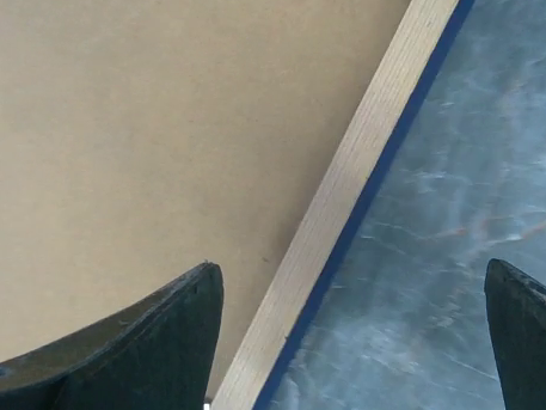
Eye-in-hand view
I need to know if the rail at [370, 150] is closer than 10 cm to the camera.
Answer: No.
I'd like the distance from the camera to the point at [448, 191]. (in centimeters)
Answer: 21.6
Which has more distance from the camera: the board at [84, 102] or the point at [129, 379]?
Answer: board at [84, 102]
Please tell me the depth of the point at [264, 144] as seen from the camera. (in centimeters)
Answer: 24.3
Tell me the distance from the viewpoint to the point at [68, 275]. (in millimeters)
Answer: 281
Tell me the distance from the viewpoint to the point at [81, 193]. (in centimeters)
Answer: 27.9
